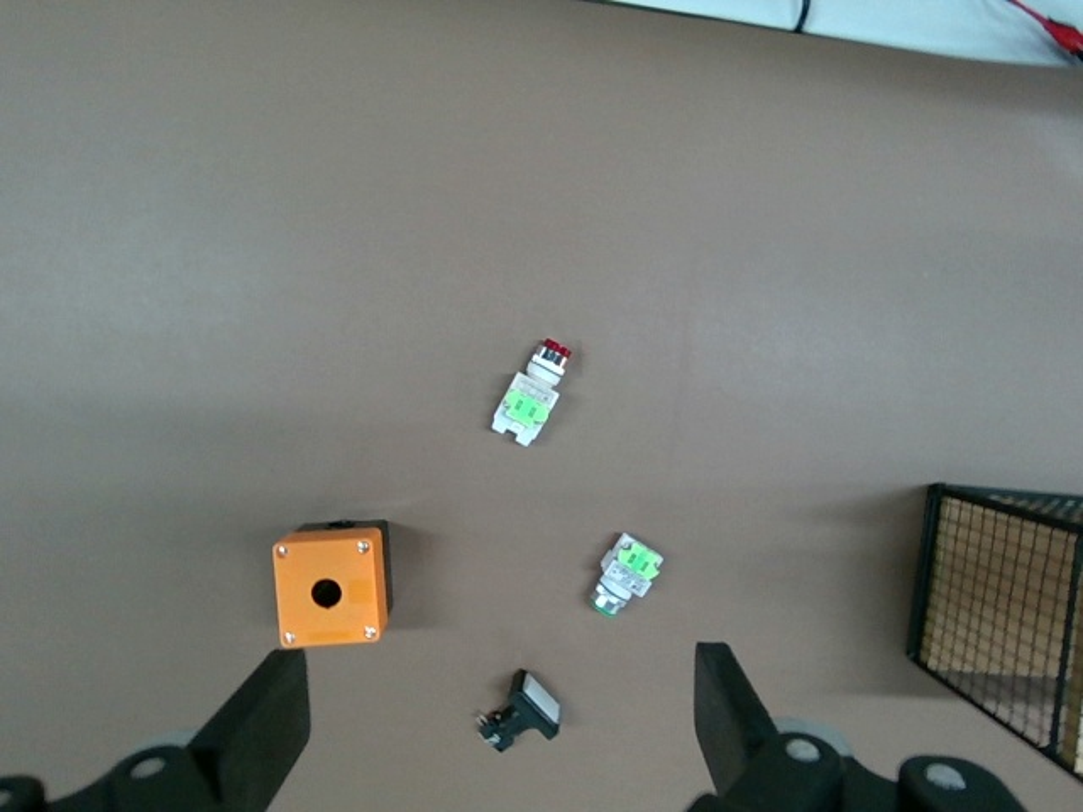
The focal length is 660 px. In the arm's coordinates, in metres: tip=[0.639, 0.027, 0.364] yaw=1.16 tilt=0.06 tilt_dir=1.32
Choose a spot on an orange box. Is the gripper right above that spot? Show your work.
Orange box: at (332, 565)
Going straight down, the gripper lands at: (510, 454)
Error right in the picture ≈ -0.128 m
Error up in the picture ≈ -0.069 m
Picture right, in the arm's axes = (cos(yaw), sin(yaw)) = (cos(1.16), sin(1.16)) = (0.399, 0.917)
Picture up, in the arm's axes = (-sin(yaw), cos(yaw)) = (-0.917, 0.399)
Move = error right × picture right + error up × picture up = -0.128 × (0.399, 0.917) + (-0.069) × (-0.917, 0.399) = (0.012, -0.145) m
Target = tip + move = (0.639, 0.027) + (0.012, -0.145) = (0.651, -0.118) m
Length of the move = √(0.012² + (-0.145)²) = 0.145 m
Lined up (within 0.02 m)? 0.145 ≥ 0.02, so no
